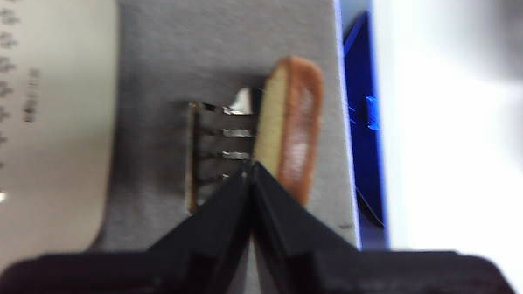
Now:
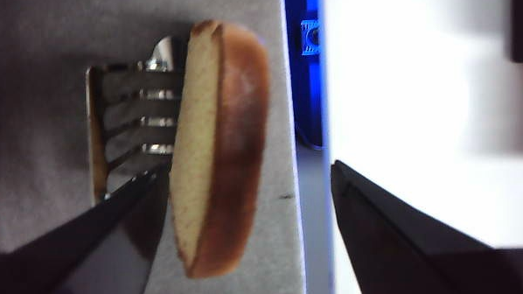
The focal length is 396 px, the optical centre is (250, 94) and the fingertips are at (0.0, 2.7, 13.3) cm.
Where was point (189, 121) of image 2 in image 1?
[265, 125]
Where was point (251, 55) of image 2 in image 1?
[310, 74]
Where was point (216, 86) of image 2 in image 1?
[286, 96]
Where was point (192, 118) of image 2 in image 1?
[267, 122]
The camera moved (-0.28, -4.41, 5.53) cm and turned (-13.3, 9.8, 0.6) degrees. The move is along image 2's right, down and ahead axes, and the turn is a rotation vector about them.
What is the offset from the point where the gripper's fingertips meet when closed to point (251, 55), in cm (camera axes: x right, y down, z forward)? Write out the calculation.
In image 1: (310, 74)
Lens distortion: small
With the camera's turn undone = (310, 74) rotated by (13.3, -9.8, -0.6) degrees = (242, -21)
Parallax in y = -21 - 55 = -76 px
Pixels from centre = -21 - 94 = -115 px
Depth = (focal length × move down - pixels from centre × move ahead) / parallax = (396 × (-4.41) - (-115) × 5.53) / (-76) = (-1746.36 - (-635.95)) / (-76) = -1110.41 / (-76) = 14.6 cm
Right of the camera = (x - centre x) × depth / focal length = (251 - 250) × 14.6 / 396 = 0.0 cm
Down from the camera = (y - centre y) × depth / focal length = (55 - 94) × 14.6 / 396 = -1.4 cm
From the fingertips = (right, down, depth) - fingertips = (0.0, -1.4, 14.6) - (0.0, 2.7, 13.3) = (0.0, -4.1, 1.3) cm
Is that point where the fingertips would close? no
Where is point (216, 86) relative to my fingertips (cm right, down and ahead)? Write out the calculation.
In image 1: (286, 96)
Lens distortion: small
With the camera's turn undone = (286, 96) rotated by (13.3, -9.8, -0.6) degrees = (217, 2)
Parallax in y = 2 - 86 = -84 px
Pixels from centre = 2 - 94 = -92 px
Depth = (focal length × move down - pixels from centre × move ahead) / parallax = (396 × (-4.41) - (-92) × 5.53) / (-84) = (-1746.36 - (-508.76)) / (-84) = -1237.6 / (-84) = 14.7 cm
Right of the camera = (x - centre x) × depth / focal length = (216 - 250) × 14.7 / 396 = -1.3 cm
Down from the camera = (y - centre y) × depth / focal length = (86 - 94) × 14.7 / 396 = -0.3 cm
From the fingertips = (right, down, depth) - fingertips = (-1.3, -0.3, 14.7) - (0.0, 2.7, 13.3) = (-1.3, -3.0, 1.4) cm
Is that point where the fingertips would close? no
